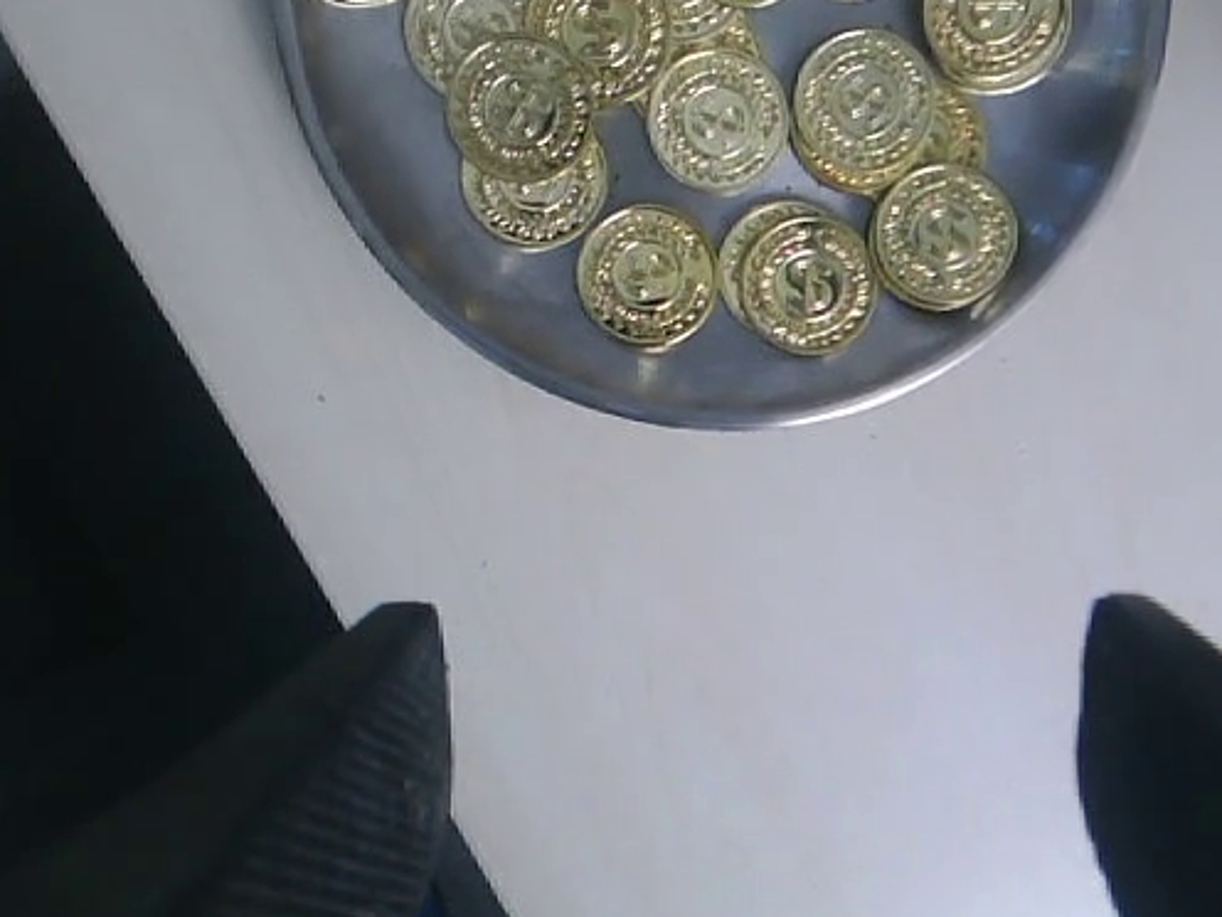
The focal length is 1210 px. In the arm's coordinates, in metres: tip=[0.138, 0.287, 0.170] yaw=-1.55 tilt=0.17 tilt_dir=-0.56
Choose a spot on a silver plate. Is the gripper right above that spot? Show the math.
Silver plate: pixel (713, 398)
Where the gripper would land: (681, 329)
Gap right in the image ≈ 0.008 m
Gap up in the image ≈ -0.016 m
Image right, in the arm's axes = (cos(yaw), sin(yaw)) = (cos(-1.55), sin(-1.55)) = (0.021, -1.000)
Image up, in the arm's axes = (-sin(yaw), cos(yaw)) = (1.000, 0.021)
Move = gap right · image right + gap up · image up = 0.008 · (0.021, -1.000) + (-0.016) · (1.000, 0.021) = (-0.016, -0.008) m
New position = tip + move = (0.138, 0.287) + (-0.016, -0.008) = (0.122, 0.279) m
Length of the move = √((-0.016)² + (-0.008)²) = 0.018 m
Lined up (within 0.02 m)? 0.018 < 0.02, so yes
